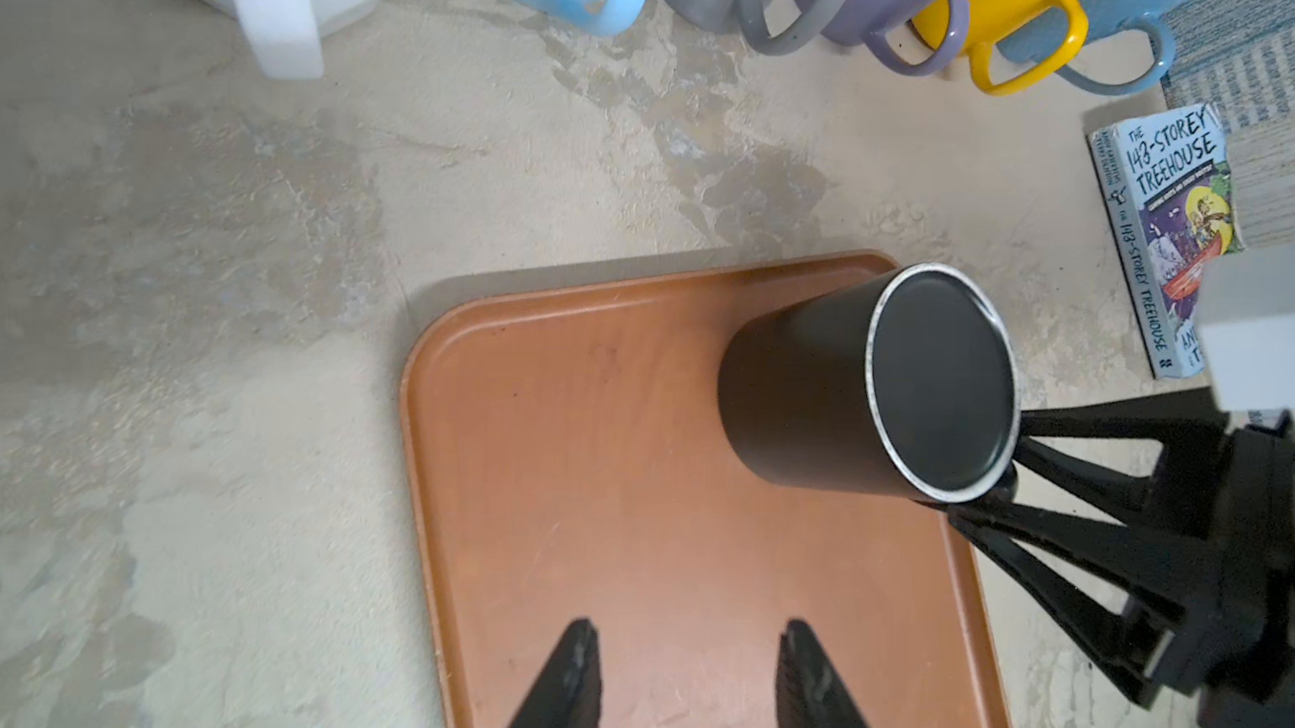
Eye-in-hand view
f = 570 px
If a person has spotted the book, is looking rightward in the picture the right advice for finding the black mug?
no

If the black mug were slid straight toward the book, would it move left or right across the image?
right

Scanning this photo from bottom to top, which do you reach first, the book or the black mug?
the black mug

